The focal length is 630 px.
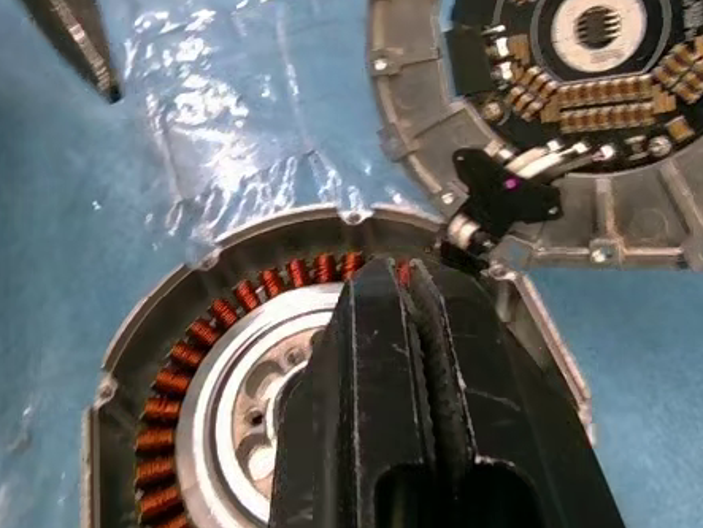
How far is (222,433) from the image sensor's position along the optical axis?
0.392 feet

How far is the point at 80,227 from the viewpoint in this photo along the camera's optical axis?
0.19 metres

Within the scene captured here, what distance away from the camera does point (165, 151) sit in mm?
201

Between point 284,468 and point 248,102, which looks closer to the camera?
point 284,468

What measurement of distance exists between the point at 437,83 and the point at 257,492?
0.09 meters

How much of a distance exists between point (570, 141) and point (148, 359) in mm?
95

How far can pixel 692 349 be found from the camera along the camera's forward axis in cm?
14.7

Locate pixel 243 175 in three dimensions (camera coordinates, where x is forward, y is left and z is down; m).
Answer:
(0.191, 0.033, -0.027)

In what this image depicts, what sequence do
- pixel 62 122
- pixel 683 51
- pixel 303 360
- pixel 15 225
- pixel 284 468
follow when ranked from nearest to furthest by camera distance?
pixel 284 468
pixel 683 51
pixel 303 360
pixel 15 225
pixel 62 122

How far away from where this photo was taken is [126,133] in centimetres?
20.8

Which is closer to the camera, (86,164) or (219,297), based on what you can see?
(219,297)

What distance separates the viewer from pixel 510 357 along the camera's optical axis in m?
0.07

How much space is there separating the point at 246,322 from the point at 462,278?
0.06m

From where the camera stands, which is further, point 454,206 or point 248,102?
point 248,102

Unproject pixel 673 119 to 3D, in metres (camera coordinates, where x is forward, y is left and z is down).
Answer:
(0.111, -0.057, -0.026)

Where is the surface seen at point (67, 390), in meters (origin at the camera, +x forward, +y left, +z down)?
(0.158, 0.071, 0.032)

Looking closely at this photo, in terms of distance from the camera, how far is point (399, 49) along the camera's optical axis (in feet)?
0.42

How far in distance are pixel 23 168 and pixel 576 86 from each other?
174 millimetres

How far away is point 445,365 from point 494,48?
3.00 inches

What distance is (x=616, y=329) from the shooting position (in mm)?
151

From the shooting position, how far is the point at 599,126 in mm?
117

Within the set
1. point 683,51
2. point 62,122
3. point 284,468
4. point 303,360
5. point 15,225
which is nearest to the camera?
point 284,468
